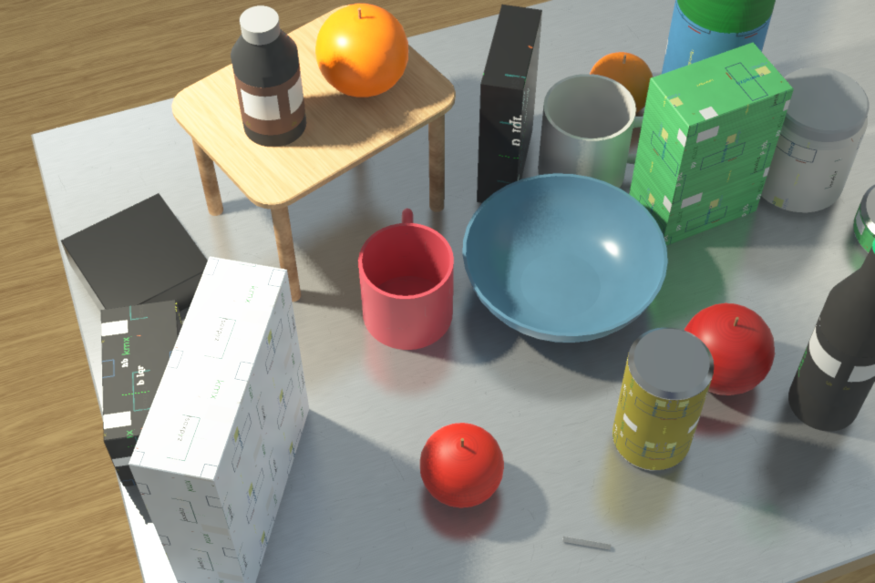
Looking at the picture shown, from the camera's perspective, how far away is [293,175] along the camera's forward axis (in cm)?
107.5

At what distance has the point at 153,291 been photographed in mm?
1144

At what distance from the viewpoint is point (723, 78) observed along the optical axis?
3.663 feet

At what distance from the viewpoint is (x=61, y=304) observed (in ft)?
6.84

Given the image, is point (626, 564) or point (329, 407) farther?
point (329, 407)

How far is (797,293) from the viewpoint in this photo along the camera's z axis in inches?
46.77

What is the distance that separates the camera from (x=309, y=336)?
3.812 feet

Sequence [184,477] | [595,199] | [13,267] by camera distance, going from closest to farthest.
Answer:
[184,477], [595,199], [13,267]

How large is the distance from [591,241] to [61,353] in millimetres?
1106

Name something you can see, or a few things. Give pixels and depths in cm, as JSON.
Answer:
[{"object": "mug", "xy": [406, 272], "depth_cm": 119.2}]

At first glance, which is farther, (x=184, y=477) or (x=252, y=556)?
(x=252, y=556)

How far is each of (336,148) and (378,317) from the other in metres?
0.15

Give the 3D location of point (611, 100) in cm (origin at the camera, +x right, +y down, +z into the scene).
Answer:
(16.5, -18.1, 124.0)

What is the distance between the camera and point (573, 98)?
1249 millimetres

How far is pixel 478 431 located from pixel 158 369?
0.26m

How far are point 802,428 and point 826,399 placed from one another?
1.89 inches

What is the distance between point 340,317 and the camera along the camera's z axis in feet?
3.85

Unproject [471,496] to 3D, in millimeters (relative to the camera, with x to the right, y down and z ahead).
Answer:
(27, 161, 1026)
